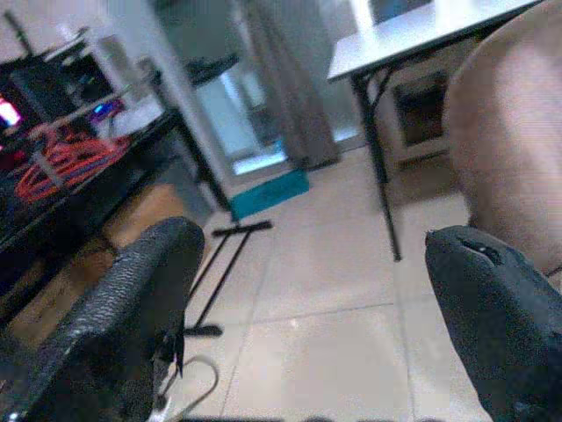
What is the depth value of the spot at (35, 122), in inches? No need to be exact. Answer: 45 in
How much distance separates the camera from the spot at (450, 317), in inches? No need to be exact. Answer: 4 in
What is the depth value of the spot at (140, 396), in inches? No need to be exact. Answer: 3 in
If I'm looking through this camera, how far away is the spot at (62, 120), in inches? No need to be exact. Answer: 42 in
